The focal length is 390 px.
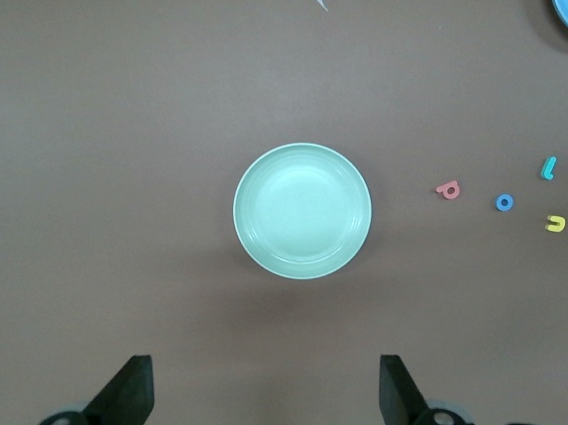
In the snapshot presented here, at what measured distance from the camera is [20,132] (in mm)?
567

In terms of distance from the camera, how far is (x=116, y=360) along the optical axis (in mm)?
615

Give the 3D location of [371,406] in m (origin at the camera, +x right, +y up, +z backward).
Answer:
(0.143, -0.319, -0.618)

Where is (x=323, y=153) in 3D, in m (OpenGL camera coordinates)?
(0.057, 0.085, -0.551)

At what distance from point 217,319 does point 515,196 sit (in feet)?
1.62

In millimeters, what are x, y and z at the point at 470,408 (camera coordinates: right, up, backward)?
(306, -323, -615)

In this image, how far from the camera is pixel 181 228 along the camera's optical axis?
0.58 metres

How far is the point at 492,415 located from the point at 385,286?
290 mm

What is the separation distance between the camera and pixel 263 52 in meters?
0.55

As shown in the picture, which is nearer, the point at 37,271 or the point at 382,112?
the point at 382,112

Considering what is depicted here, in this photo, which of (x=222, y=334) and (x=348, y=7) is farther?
(x=222, y=334)

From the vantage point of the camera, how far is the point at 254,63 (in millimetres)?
547

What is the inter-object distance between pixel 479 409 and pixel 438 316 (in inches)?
7.08

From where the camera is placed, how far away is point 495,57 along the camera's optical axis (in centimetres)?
53.9

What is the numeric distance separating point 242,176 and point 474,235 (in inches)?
14.24

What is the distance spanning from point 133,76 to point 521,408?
799 mm

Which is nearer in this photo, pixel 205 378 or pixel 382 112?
pixel 382 112

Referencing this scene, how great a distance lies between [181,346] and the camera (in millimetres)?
609

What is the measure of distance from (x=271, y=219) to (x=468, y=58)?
14.33 inches

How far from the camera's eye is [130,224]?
0.58 meters

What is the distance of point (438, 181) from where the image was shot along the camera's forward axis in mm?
566
